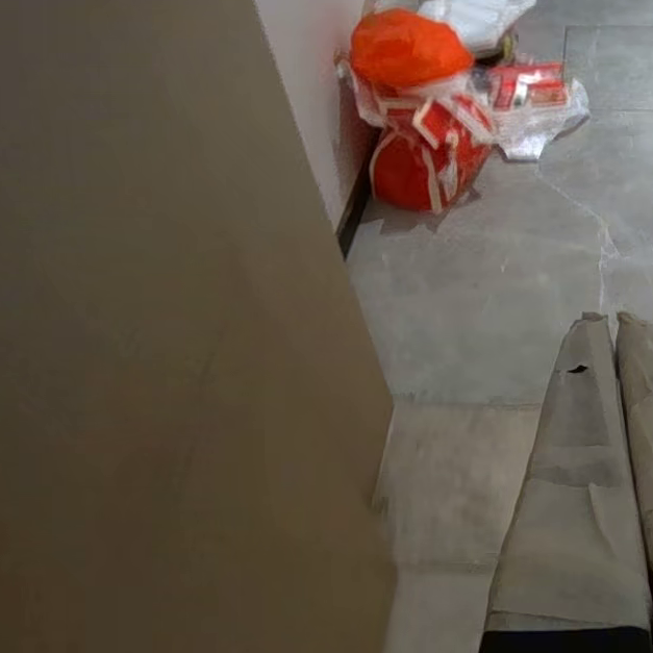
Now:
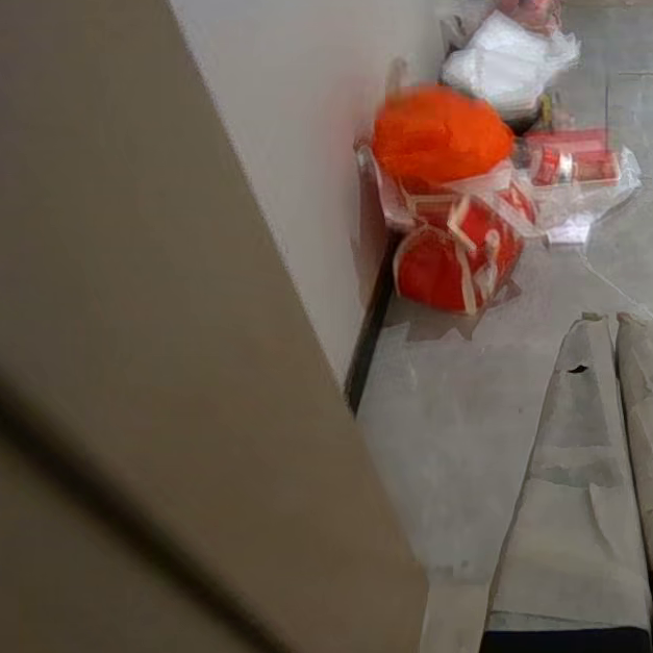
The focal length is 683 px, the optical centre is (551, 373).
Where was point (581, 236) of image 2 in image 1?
[535, 155]
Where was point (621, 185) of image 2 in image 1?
[571, 110]
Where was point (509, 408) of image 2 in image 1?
[467, 281]
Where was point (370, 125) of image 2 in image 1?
[347, 42]
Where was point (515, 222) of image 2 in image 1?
[472, 127]
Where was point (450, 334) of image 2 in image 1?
[418, 228]
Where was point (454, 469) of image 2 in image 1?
[418, 325]
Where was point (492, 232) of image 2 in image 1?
[451, 132]
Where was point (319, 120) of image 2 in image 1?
[303, 28]
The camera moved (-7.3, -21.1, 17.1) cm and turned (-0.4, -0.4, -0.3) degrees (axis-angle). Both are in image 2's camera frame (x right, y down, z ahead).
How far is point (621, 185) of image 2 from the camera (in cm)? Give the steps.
In image 1: (571, 110)
Lens distortion: small
Without the rotation = (571, 110) rotated by (0.4, 0.4, 0.3) degrees = (577, 105)
Parallax in y = 105 - 185 = -80 px
Pixels from centre = 105 - 373 = -268 px
Depth = (focal length * move down - pixels from centre * move ahead) / parallax = (683 * (-21.1) - (-268) * 17.1) / (-80) = (-14411.3 - (-4582.8)) / (-80) = -9828.5 / (-80) = 122.9 cm
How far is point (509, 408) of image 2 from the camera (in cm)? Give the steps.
In image 1: (467, 281)
Lens distortion: small
Without the rotation = (467, 281) rotated by (0.4, 0.4, 0.3) degrees = (472, 276)
Parallax in y = 276 - 408 = -132 px
Pixels from centre = 276 - 373 = -97 px
Depth = (focal length * move down - pixels from centre * move ahead) / parallax = (683 * (-21.1) - (-97) * 17.1) / (-132) = (-14411.3 - (-1658.7)) / (-132) = -12752.6 / (-132) = 96.6 cm
